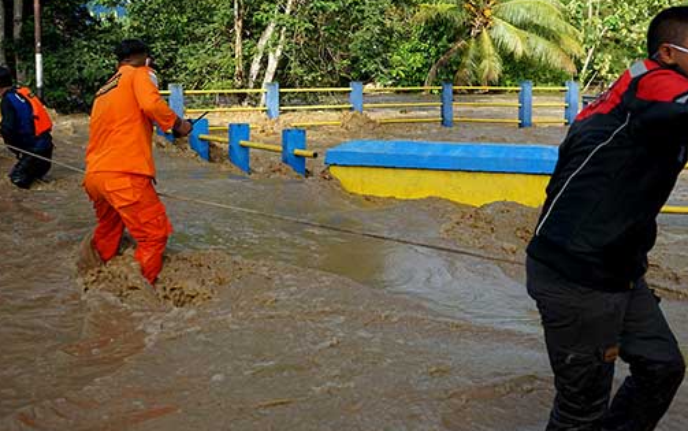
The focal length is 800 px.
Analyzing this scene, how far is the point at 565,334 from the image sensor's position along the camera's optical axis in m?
2.69

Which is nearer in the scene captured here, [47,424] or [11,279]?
[47,424]

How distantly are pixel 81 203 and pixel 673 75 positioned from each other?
735 centimetres

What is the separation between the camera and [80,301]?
207 inches

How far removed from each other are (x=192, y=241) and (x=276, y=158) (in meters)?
6.08

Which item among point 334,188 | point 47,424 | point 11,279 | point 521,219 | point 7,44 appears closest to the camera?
point 47,424

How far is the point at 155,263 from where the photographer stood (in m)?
5.17

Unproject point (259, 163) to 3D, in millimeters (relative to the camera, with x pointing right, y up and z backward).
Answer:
(-1283, 790, -12110)

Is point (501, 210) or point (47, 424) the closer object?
point (47, 424)

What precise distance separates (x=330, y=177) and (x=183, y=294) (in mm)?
4155

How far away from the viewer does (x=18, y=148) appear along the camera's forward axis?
9174 millimetres

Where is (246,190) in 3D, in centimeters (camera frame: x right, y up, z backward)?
(-115, 30, -952)

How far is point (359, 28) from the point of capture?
20946 mm

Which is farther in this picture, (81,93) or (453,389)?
(81,93)

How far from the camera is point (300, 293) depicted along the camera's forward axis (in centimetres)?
534

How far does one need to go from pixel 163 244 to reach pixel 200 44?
17177mm

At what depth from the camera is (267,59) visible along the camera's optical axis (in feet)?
73.1

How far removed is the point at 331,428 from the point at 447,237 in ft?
11.8

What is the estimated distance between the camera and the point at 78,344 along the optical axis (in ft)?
14.9

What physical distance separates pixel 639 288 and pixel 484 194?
4935mm

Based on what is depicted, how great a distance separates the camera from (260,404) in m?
3.73

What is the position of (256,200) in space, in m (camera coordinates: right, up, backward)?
(-0.98, 0.17, -8.94)

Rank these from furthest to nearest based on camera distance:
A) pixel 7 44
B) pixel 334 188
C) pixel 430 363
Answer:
pixel 7 44
pixel 334 188
pixel 430 363
